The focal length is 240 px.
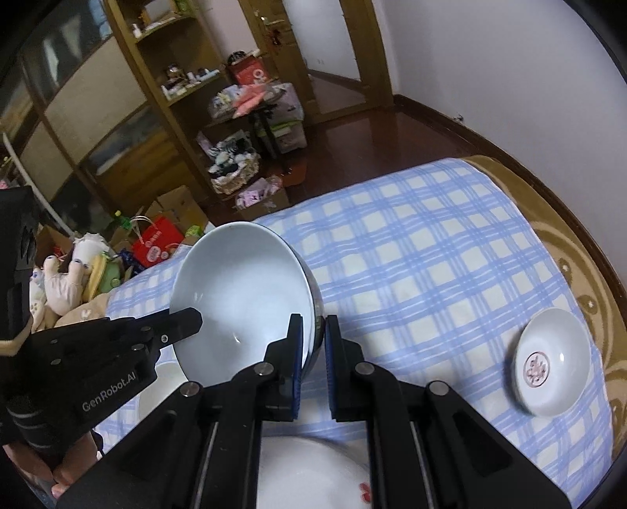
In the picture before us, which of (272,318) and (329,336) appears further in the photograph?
(272,318)

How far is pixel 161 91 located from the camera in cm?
78.6

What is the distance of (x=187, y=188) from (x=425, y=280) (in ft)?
3.905

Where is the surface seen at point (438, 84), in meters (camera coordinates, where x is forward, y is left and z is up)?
(1.084, -0.808, 1.126)

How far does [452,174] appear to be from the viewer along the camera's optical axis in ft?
1.172

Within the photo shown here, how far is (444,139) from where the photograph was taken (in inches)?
48.88

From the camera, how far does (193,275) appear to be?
6.26 inches

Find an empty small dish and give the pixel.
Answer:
(549, 360)

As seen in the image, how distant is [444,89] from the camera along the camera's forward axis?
1064 millimetres

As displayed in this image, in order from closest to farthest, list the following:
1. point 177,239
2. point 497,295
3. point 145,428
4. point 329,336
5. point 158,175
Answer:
point 145,428 < point 329,336 < point 497,295 < point 177,239 < point 158,175

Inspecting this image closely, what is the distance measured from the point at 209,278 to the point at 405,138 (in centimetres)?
156.8

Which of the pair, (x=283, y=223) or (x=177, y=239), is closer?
(x=283, y=223)

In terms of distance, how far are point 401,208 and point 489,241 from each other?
142 mm

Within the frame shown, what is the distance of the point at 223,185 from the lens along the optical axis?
114.3cm

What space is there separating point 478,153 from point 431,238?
1258 mm

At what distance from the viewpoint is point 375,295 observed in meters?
0.284

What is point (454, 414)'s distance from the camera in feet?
0.169

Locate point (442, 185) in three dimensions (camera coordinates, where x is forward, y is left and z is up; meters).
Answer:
(0.350, -0.217, 0.126)
